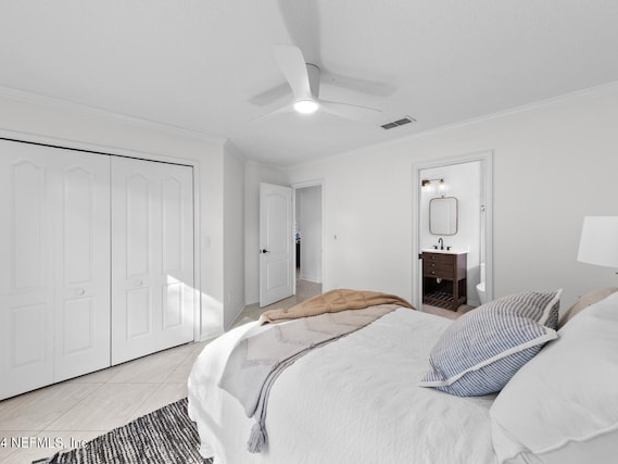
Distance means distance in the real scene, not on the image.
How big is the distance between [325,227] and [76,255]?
2908 millimetres

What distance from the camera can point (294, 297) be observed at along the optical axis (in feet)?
16.8

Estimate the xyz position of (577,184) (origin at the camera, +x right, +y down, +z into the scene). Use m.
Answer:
(2.21, -0.39, 2.28)

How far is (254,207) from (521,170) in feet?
11.3

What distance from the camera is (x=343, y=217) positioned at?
4050 millimetres

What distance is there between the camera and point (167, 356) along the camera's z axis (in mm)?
2928

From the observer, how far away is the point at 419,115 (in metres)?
2.70

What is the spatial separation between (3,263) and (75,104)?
1.39 meters

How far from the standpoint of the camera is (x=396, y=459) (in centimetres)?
84

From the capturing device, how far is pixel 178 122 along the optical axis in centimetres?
288

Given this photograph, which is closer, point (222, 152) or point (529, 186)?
point (529, 186)

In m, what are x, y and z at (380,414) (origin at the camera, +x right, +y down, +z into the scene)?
(0.25, 0.62, 0.96)

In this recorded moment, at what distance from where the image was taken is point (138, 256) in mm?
2849

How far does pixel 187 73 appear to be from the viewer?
1988mm

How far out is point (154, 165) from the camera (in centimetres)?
293

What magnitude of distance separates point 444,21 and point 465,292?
414cm

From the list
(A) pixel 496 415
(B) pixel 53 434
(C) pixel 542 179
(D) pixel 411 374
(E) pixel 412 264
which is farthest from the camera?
(E) pixel 412 264

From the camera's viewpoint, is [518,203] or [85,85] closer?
[85,85]

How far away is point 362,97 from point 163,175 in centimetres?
214

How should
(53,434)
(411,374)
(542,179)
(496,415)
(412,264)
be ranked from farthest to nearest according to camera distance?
(412,264)
(542,179)
(53,434)
(411,374)
(496,415)

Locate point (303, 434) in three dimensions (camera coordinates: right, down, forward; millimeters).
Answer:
(-19, 756, 1056)

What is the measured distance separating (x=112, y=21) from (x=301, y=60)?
39.6 inches

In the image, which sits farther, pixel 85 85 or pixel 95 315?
pixel 95 315
